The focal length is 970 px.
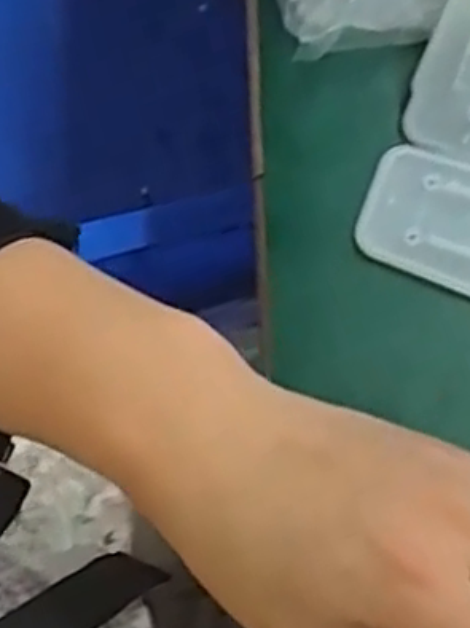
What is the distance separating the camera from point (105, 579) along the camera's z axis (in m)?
0.372

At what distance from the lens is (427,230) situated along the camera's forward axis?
317mm

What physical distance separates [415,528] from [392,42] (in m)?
0.176

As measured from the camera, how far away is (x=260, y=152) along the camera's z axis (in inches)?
13.20

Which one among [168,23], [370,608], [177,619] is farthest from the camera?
[168,23]

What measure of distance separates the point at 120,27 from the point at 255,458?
46.4 centimetres

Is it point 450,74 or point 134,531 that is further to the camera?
point 134,531

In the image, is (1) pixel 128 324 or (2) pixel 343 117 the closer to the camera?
(1) pixel 128 324

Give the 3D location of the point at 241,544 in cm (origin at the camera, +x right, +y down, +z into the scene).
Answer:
(0.2, 5.8, 24.3)

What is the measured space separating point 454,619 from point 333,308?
0.379ft

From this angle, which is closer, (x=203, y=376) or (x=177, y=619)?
(x=203, y=376)

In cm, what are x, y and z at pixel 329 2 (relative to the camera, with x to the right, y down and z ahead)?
(3.1, -10.1, 31.7)

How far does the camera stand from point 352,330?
0.312m

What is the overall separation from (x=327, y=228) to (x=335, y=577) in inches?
5.03

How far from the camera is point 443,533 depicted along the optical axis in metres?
0.238

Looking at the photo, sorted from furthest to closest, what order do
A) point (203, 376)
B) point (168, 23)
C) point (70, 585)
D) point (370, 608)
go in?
point (168, 23) → point (70, 585) → point (203, 376) → point (370, 608)

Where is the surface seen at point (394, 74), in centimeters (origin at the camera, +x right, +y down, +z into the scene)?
(5.5, -8.3, 33.6)

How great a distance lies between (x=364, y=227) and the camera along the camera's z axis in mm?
319

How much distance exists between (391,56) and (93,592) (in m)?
0.223

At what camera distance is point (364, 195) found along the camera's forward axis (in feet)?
1.060

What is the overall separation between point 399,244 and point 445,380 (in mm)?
47

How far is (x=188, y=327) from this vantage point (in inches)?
10.56

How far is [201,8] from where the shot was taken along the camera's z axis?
0.616 meters
